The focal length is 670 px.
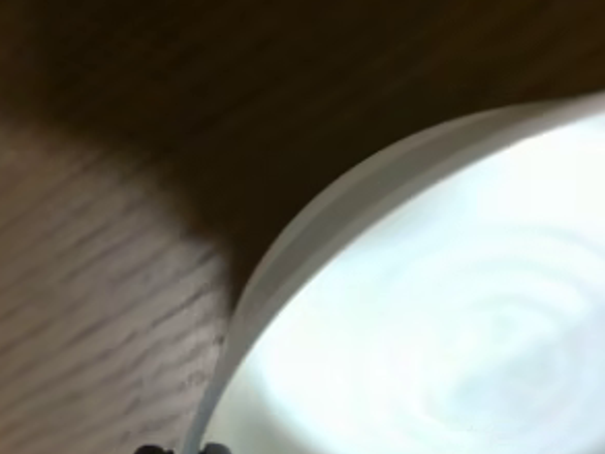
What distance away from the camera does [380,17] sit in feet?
0.37

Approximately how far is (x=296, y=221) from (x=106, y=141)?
3.7cm

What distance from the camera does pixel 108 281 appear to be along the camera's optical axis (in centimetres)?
12.5

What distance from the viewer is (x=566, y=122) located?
4.40 inches

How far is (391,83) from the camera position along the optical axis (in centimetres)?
11.5

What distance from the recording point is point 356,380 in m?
0.12

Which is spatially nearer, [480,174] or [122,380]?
[480,174]

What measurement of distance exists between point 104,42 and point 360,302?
0.203 feet

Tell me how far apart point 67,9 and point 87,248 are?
43mm

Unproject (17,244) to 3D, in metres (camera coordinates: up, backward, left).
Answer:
(-0.003, -0.120, 0.054)

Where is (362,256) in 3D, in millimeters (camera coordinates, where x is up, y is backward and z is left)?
(-5, -115, -9)

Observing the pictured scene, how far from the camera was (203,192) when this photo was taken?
0.12m

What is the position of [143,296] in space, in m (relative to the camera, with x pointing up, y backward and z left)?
(-0.013, -0.126, 0.031)

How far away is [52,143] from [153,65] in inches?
0.91

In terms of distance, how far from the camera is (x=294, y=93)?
11.5 centimetres

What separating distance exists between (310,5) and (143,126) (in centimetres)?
3.4

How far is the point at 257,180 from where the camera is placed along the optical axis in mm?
120

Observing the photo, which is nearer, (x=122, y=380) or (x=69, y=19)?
(x=69, y=19)

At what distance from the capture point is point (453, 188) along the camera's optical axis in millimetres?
112

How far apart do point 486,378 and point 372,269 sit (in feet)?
0.10
